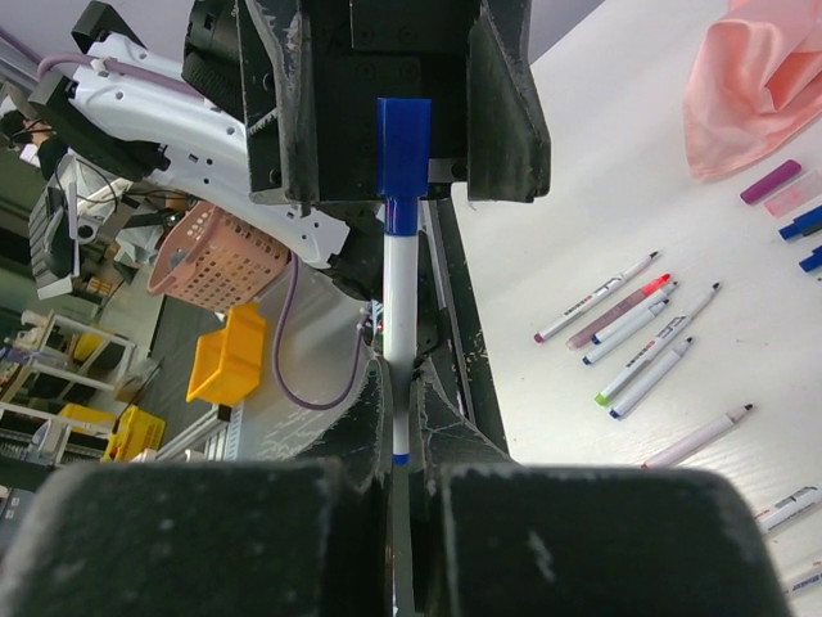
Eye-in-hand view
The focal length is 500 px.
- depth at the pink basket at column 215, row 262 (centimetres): 94.8
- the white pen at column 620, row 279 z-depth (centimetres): 45.1
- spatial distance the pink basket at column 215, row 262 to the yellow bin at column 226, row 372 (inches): 9.2
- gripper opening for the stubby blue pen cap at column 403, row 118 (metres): 0.012
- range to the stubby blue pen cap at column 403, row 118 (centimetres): 11.3
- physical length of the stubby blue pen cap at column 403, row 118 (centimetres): 2.1
